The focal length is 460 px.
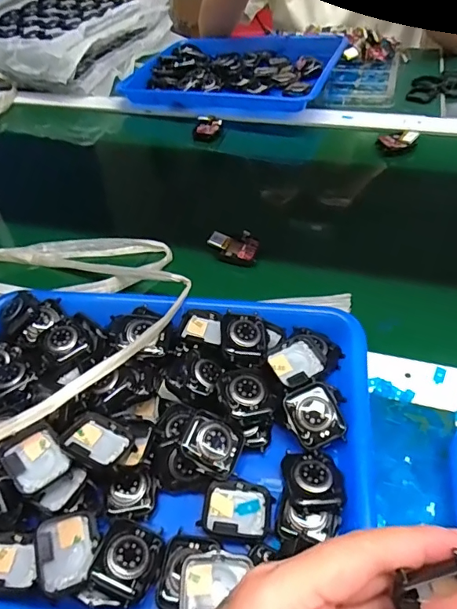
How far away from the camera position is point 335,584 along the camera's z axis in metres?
0.17

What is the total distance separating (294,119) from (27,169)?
2.362 ft

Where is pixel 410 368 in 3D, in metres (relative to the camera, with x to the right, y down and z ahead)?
(0.148, 0.052, 0.377)

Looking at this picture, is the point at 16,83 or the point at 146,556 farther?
the point at 16,83

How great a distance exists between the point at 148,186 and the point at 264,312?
2.22m

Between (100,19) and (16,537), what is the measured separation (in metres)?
0.80

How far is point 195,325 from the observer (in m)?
0.39

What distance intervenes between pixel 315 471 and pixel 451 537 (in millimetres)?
131

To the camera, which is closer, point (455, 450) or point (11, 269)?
point (455, 450)

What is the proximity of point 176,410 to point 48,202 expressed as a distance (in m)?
1.07

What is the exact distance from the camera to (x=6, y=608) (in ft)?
0.87

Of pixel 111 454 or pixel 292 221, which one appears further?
pixel 292 221

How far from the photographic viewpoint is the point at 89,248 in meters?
0.51

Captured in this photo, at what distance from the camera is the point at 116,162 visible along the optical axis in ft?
7.40

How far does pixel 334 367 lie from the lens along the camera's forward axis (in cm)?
37.0

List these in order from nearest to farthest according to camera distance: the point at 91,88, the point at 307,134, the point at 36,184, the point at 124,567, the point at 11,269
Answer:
the point at 124,567
the point at 11,269
the point at 307,134
the point at 91,88
the point at 36,184

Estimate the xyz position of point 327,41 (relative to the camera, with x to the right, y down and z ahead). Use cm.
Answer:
(15.7, -42.1, 74.1)

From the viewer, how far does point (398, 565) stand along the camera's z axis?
6.98 inches

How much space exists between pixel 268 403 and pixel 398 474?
10.1 centimetres

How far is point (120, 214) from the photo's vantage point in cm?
243.7

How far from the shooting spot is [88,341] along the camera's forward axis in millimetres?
379

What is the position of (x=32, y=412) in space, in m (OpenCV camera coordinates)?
(-0.128, 0.070, 0.303)

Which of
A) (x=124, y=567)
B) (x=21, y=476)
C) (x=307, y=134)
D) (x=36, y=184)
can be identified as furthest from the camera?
(x=36, y=184)
